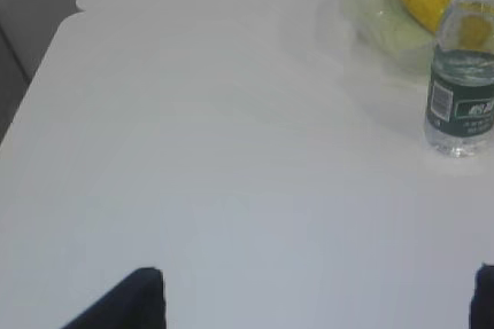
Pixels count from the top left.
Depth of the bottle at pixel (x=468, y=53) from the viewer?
42.8 cm
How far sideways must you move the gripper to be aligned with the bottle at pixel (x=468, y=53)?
11.7 cm to the right
